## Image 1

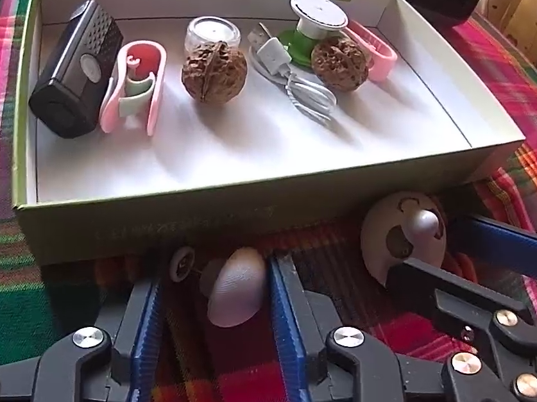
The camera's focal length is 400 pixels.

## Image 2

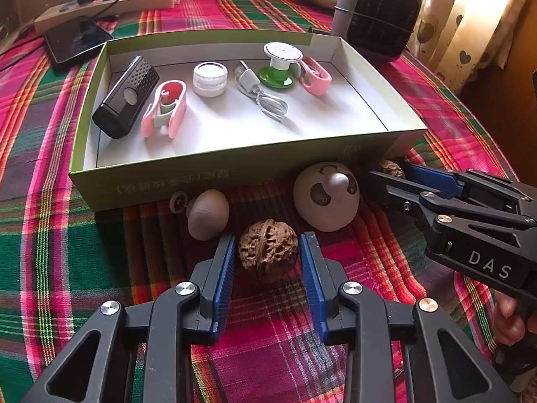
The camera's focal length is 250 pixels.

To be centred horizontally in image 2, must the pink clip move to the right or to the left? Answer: right
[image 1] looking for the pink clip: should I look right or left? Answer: right
